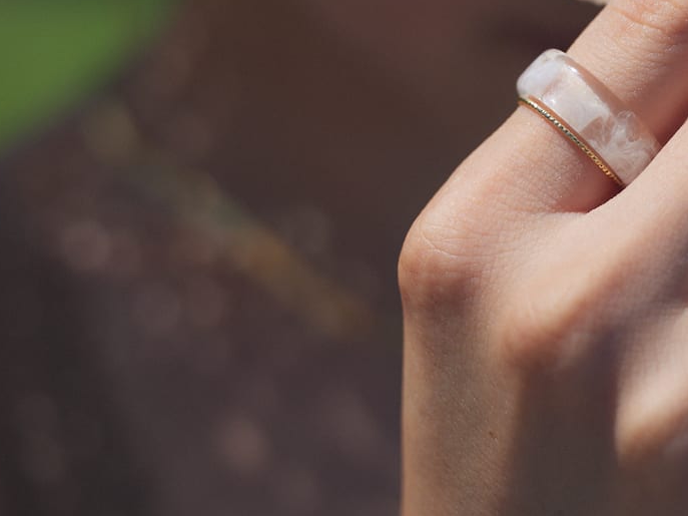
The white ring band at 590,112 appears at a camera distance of 25.6 centimeters.
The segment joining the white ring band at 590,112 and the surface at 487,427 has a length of 4.5 centimeters.
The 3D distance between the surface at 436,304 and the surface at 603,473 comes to 3.2 centimeters.
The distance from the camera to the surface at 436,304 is 26.0 centimeters.
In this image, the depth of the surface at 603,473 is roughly 25.4 centimeters.
